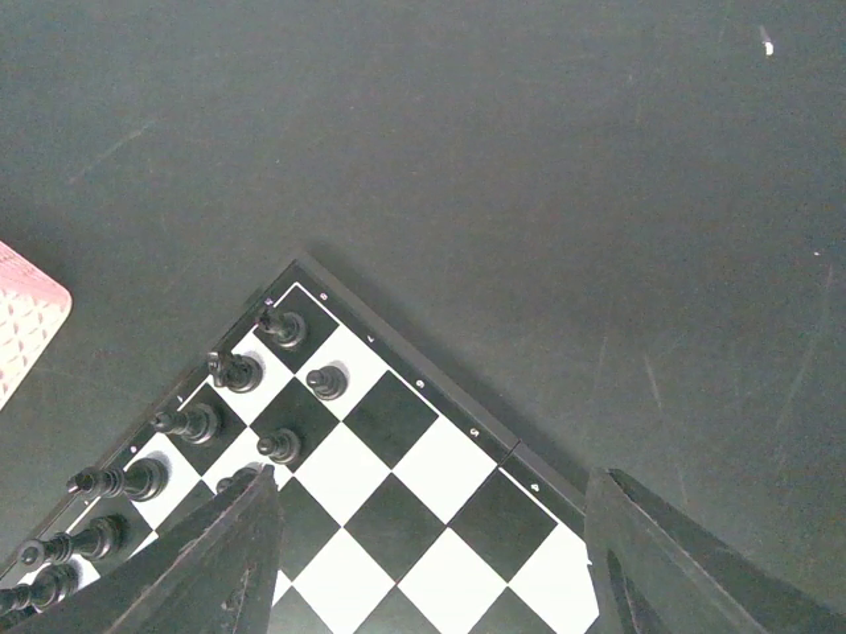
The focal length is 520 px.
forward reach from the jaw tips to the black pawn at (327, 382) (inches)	4.7
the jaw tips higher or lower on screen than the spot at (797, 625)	higher
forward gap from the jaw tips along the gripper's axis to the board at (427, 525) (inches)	3.3
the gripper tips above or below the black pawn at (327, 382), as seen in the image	below
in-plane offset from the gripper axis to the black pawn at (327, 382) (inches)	left 1.8, down 2.1
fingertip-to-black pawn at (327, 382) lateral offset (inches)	left 1.8
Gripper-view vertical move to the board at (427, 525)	down
